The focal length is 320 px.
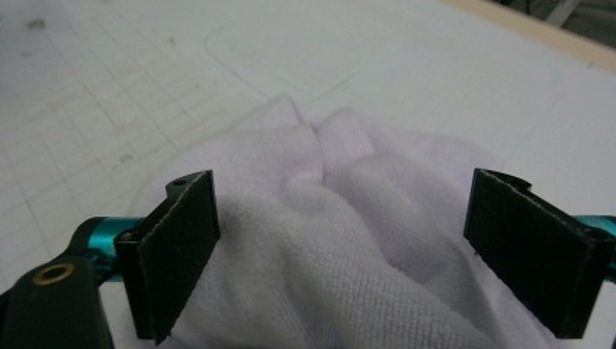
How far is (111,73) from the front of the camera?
279mm

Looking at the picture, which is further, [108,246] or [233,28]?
[233,28]

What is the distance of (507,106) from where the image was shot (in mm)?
244

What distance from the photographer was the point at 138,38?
0.310m

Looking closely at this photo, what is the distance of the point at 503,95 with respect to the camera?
25.1 centimetres

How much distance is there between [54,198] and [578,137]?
1.191 ft

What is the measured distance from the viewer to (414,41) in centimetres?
29.5

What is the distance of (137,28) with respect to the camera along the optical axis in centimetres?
32.1

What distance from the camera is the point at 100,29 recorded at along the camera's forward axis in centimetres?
32.1

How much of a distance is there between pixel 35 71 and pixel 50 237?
185mm

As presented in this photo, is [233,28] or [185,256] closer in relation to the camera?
[185,256]

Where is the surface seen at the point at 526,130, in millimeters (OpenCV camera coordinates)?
(161, -32, 230)

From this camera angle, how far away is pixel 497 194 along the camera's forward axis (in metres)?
0.086

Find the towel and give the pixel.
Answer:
(342, 240)

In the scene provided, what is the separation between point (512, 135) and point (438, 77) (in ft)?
0.249

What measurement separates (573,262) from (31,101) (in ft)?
1.161

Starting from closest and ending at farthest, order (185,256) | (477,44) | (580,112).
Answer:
1. (185,256)
2. (580,112)
3. (477,44)

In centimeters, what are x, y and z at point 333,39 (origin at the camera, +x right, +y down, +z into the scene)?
(2.5, -12.7, 29.9)
